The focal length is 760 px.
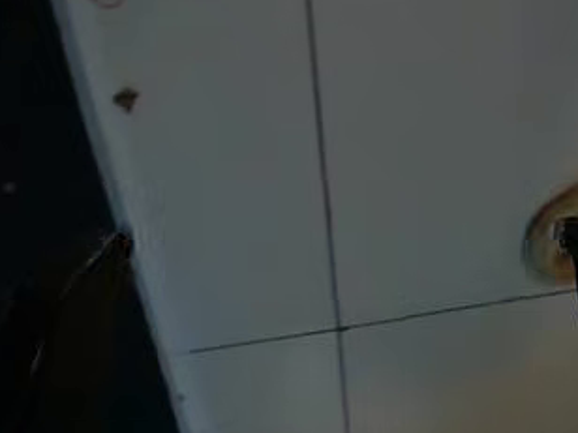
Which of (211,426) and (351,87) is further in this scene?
(211,426)

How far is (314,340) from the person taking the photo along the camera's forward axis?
2.679ft

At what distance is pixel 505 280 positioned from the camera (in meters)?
0.795

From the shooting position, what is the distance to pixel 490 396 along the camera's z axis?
0.880 meters

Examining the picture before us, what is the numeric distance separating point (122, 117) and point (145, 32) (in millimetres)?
78

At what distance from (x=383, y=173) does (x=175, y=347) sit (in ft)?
0.931

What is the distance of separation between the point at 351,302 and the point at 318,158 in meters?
0.179

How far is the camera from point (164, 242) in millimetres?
719

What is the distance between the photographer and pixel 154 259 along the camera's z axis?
73.0cm

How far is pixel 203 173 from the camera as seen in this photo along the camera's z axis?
26.87 inches

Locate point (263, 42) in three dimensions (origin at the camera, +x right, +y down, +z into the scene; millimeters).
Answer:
(-21, -145, 620)

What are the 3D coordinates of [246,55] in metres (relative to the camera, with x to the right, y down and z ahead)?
(-0.035, -0.135, 0.624)

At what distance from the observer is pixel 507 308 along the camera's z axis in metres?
0.816

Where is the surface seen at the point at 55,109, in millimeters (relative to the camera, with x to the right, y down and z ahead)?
(-195, -90, 627)

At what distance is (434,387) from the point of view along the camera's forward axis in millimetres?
868

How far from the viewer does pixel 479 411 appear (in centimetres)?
89.0

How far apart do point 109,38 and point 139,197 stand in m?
0.152

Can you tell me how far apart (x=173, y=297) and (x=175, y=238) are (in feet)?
0.233

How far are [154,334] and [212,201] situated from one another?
170 millimetres

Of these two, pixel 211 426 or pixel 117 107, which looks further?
pixel 211 426
